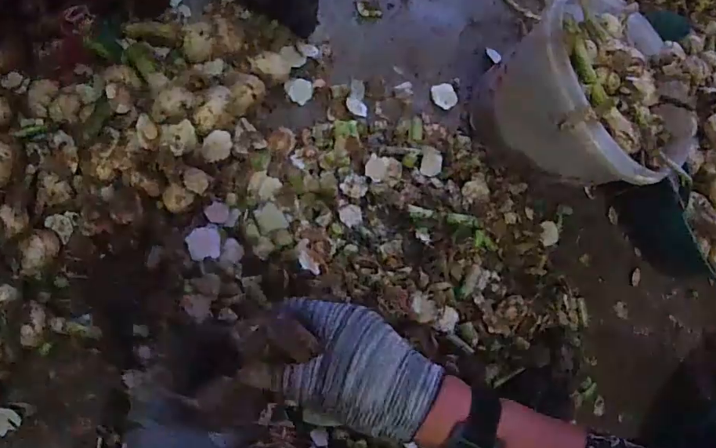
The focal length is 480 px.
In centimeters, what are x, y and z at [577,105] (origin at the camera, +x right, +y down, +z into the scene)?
(24.9, -14.0, 49.5)

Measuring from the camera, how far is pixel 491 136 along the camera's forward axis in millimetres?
674

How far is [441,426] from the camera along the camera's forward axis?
10.95 inches

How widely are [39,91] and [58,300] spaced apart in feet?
0.83

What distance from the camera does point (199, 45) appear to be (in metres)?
0.53

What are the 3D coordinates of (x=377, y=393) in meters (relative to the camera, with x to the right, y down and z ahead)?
(0.014, 0.102, 0.283)

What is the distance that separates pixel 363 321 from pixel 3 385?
1.575 feet

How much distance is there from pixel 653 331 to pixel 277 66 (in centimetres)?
80.4

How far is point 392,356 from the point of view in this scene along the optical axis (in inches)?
11.63

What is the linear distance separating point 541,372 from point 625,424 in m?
0.28

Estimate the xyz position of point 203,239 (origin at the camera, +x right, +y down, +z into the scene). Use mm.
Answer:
(-185, 16, 559)

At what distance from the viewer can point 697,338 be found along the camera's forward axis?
0.86m

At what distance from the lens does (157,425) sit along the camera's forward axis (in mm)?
267

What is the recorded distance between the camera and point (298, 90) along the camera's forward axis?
0.64m

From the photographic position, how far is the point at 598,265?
77.7cm

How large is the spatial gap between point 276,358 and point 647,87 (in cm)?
54.5

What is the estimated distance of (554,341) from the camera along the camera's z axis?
67.4 cm
